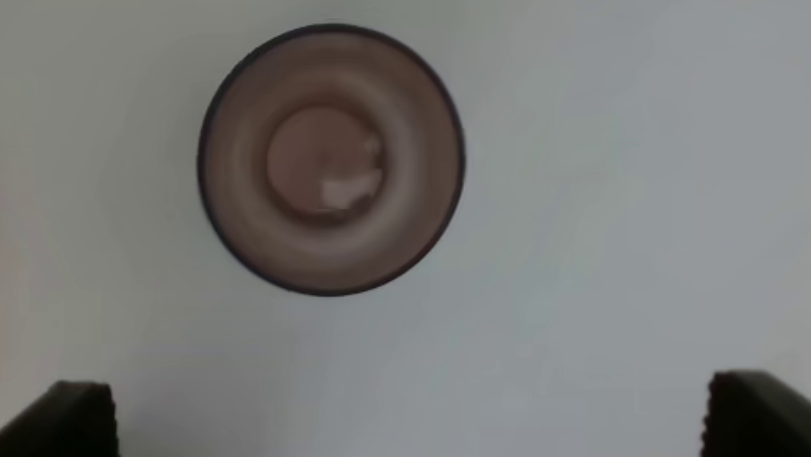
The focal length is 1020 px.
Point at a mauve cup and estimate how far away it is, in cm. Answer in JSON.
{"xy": [331, 142], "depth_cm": 35.3}
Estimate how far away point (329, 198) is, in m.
0.353
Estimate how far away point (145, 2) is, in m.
0.347
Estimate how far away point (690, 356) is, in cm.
36.8
